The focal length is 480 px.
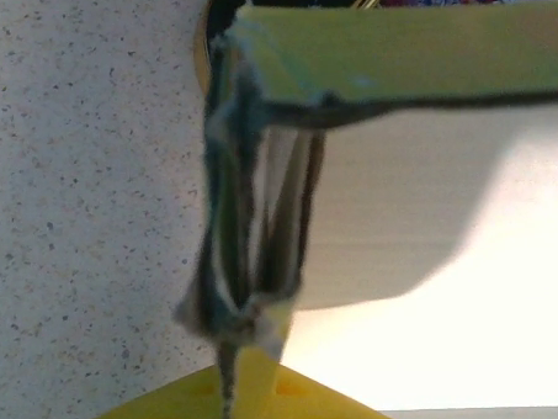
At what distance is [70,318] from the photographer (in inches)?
10.04

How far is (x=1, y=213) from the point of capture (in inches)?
9.88

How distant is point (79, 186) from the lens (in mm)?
271

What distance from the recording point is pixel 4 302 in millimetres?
243

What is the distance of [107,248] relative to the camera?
27.0 cm

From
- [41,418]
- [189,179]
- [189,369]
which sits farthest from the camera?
[189,179]

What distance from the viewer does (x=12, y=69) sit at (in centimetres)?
26.8

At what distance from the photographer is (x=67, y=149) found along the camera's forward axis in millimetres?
272

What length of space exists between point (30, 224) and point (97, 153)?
5.7 cm

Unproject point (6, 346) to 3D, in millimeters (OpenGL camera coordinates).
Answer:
(-144, -73, -239)

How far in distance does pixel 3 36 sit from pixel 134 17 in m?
0.08

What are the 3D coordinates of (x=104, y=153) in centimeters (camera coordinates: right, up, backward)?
(-10.5, 3.4, -28.0)

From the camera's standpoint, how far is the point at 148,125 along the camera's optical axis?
295mm

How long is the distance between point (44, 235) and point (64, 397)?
3.48 inches

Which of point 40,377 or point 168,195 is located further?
point 168,195

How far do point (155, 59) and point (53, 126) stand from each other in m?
0.08

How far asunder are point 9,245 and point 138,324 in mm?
83

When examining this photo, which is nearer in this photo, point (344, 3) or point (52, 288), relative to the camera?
point (52, 288)

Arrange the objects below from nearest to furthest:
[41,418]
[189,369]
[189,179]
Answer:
1. [41,418]
2. [189,369]
3. [189,179]

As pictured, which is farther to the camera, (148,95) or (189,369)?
(148,95)

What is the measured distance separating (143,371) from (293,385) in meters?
0.21

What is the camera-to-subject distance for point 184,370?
27.4cm

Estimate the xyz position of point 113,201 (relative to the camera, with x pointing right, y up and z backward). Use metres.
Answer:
(-0.098, 0.005, -0.277)
